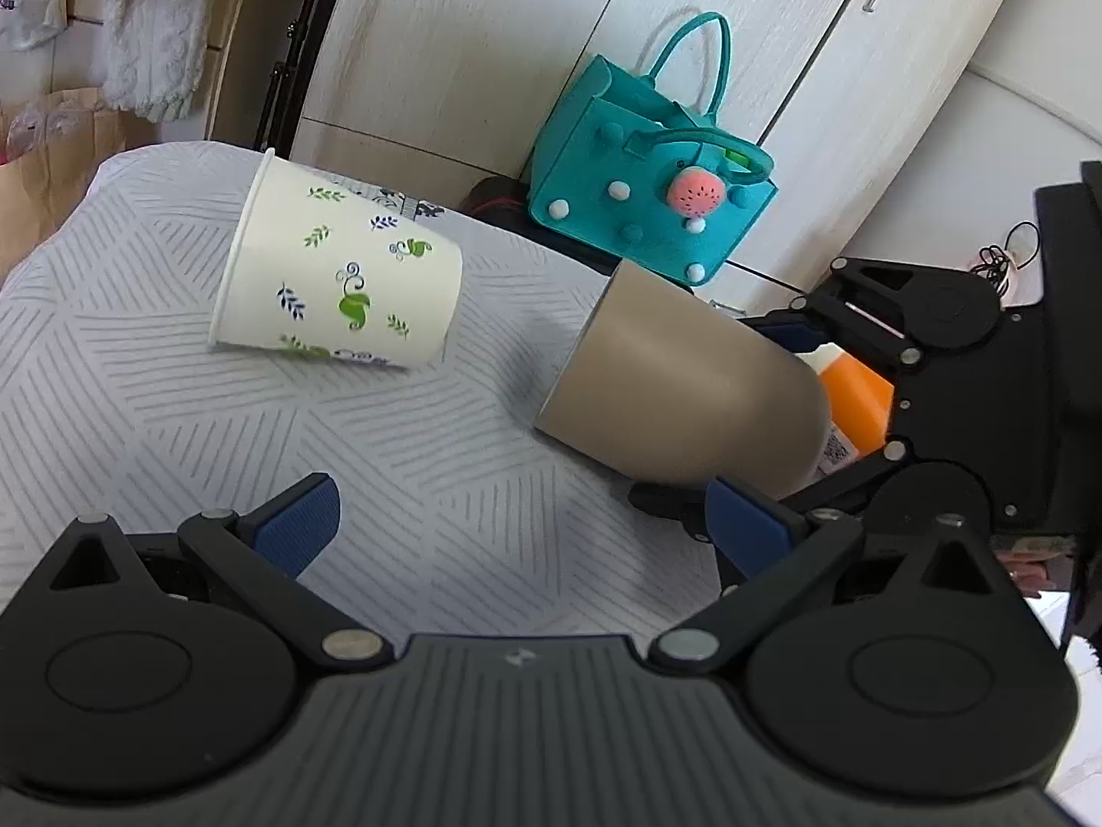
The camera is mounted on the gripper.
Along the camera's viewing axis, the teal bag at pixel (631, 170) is 66.6 centimeters out.
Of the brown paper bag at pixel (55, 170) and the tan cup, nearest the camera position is the tan cup.
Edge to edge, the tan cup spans 6.7 centimeters.
